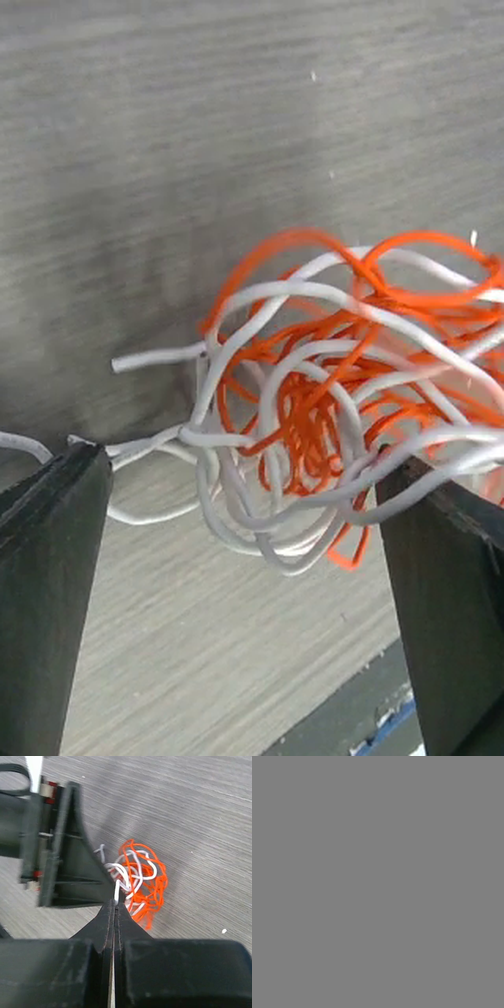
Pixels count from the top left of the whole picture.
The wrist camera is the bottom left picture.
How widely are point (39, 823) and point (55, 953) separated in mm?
154

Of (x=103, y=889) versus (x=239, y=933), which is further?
(x=239, y=933)

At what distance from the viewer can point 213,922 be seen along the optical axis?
0.746 feet

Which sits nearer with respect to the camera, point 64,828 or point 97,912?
point 64,828

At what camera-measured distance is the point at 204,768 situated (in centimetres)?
26.1

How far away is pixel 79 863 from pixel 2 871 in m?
0.263

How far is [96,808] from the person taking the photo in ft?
1.022

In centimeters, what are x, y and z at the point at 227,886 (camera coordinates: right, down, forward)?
(11.2, 0.5, 22.8)

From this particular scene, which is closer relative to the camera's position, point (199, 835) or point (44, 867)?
point (44, 867)

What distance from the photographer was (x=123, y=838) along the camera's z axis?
28.6 cm

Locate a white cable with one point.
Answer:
(116, 891)

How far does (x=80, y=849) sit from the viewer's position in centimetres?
17.1

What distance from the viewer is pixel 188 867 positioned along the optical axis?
24.7cm

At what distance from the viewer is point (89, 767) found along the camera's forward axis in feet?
1.084

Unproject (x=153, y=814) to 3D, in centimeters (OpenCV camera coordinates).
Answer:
(3.6, -9.0, 27.5)

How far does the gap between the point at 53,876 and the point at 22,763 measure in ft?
1.188

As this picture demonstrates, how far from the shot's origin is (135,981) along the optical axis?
3.2 cm

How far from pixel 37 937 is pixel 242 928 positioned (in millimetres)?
276
